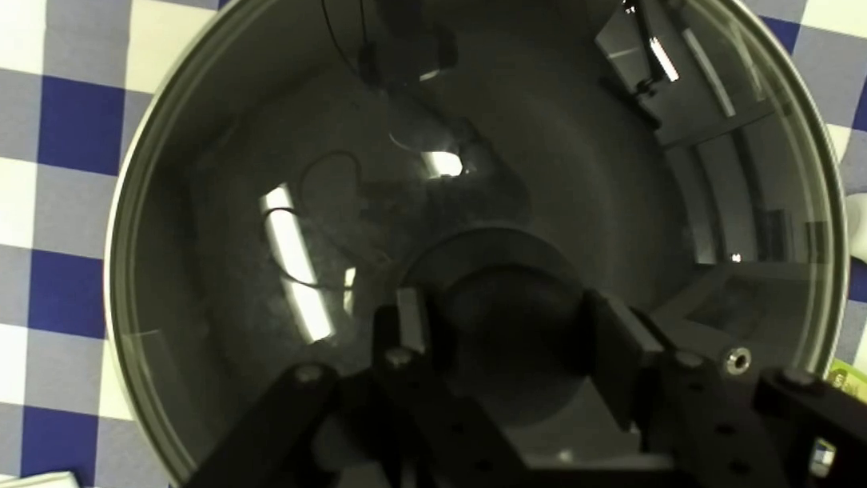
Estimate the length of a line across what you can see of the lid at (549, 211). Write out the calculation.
Actual size ≈ 24.1 cm
Edge pixels: (109, 233), (839, 197)
Size in pixels = √((839 − 109)² + (233 − 197)²) = 731 px
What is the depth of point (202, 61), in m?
0.192
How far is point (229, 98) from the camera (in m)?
0.218
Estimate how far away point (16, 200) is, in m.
0.298
